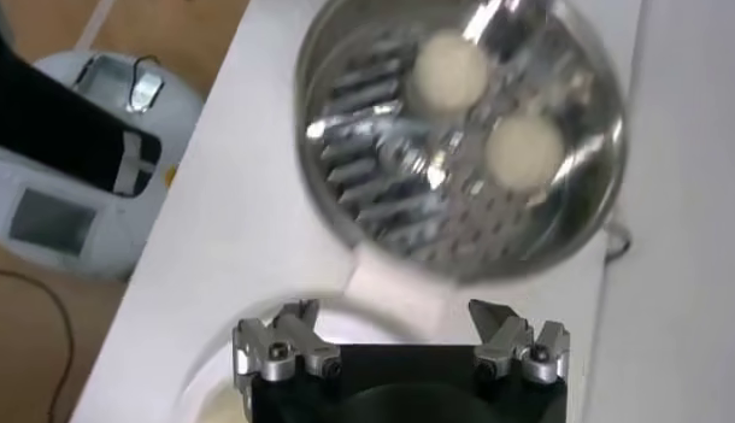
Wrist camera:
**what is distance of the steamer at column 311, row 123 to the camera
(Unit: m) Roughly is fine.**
approx. 0.38 meters

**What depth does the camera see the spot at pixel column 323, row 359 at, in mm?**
approx. 146 millimeters

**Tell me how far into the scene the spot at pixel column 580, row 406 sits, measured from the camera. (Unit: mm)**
approx. 511 millimeters

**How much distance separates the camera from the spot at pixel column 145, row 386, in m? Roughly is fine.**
approx. 0.45 meters

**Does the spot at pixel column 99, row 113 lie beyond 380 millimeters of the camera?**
yes

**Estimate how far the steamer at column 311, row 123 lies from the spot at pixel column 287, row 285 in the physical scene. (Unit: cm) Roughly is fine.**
approx. 21 centimeters

